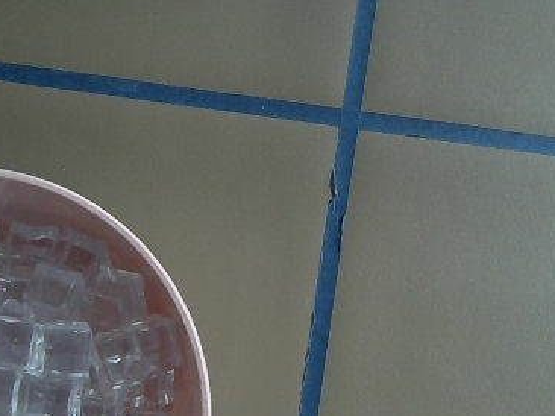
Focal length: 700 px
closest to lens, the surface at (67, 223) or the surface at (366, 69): surface at (67, 223)
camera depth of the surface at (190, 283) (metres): 0.375
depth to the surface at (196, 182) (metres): 0.382
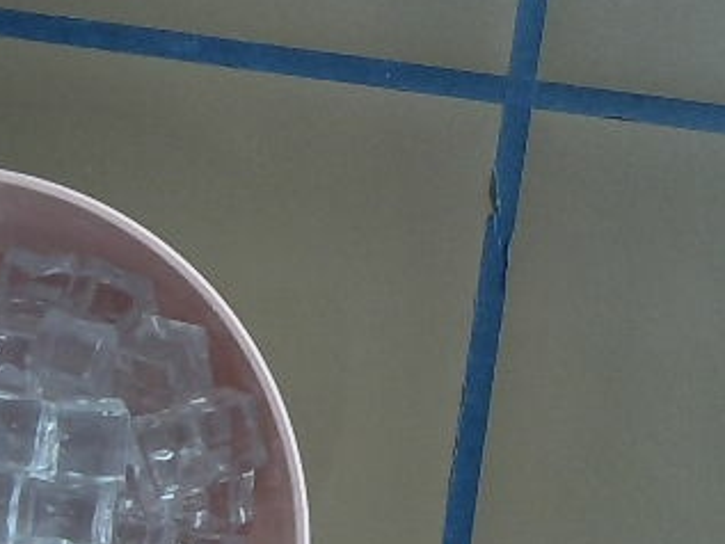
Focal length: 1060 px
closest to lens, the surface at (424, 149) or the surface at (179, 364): surface at (179, 364)
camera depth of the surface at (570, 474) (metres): 0.370
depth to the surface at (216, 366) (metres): 0.334
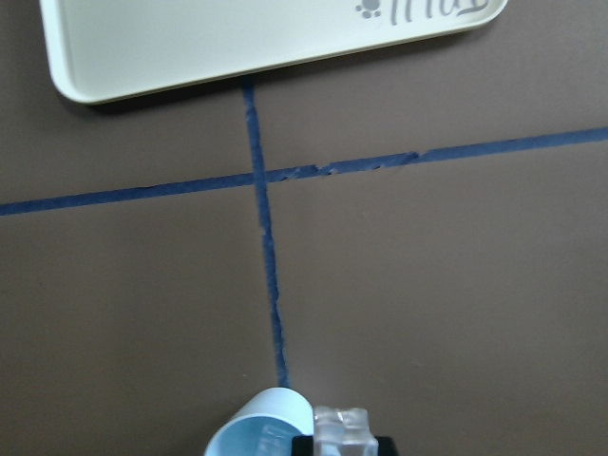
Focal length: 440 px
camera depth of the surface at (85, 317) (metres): 0.371
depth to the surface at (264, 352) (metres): 0.359
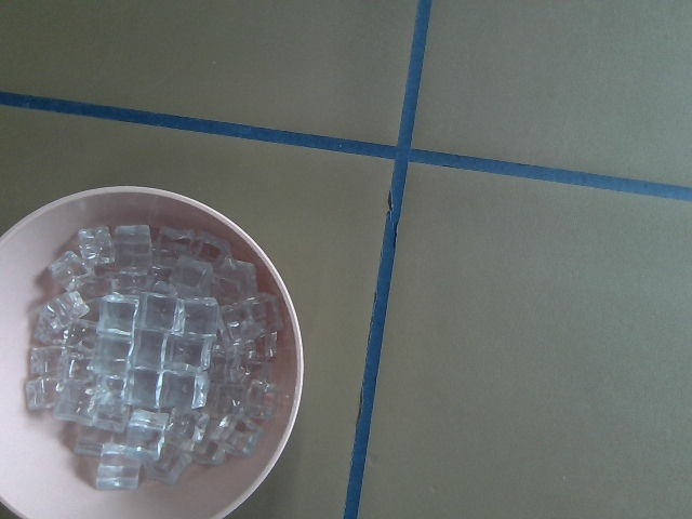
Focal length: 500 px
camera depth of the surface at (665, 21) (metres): 0.383
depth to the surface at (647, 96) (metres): 0.381
